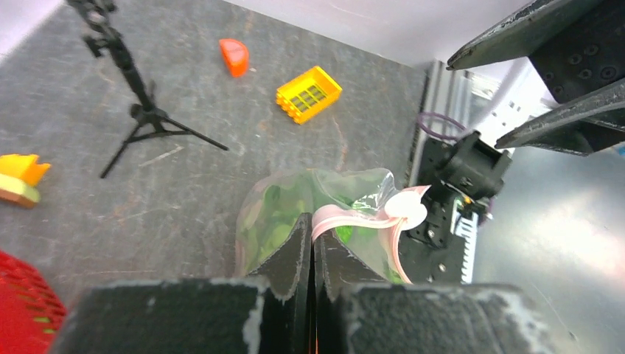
Check which of the surface at (x=567, y=326) and the surface at (x=546, y=164) is farther from the camera.
the surface at (x=546, y=164)
Tell me how far into the scene the surface at (x=180, y=37) sits, measured from the camera.
60.4 cm
Which would the camera see as farther away: the surface at (x=24, y=158) or the surface at (x=256, y=60)?
the surface at (x=256, y=60)
The surface at (x=200, y=73) and the surface at (x=550, y=32): which is further from the camera?
the surface at (x=200, y=73)
From the surface at (x=567, y=326), how far is the surface at (x=256, y=60)?
69.4 cm
